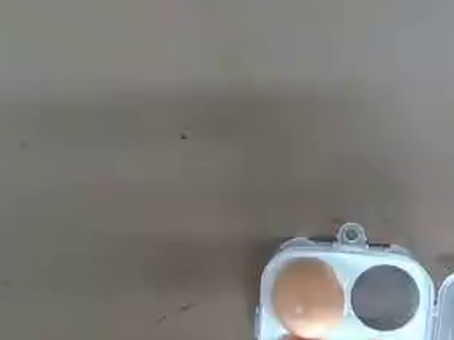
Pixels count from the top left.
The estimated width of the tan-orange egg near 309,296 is four centimetres.
